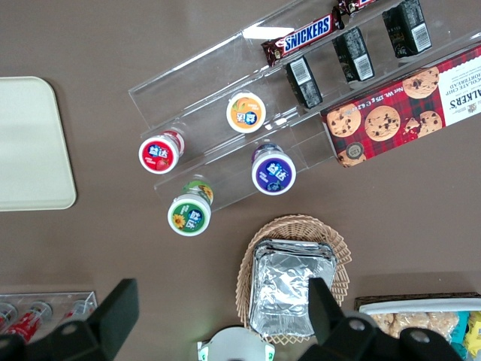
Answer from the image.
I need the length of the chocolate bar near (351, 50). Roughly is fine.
Around 7cm.
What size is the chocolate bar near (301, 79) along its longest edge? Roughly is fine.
Around 7cm.
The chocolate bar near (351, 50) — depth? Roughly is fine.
Around 40cm.
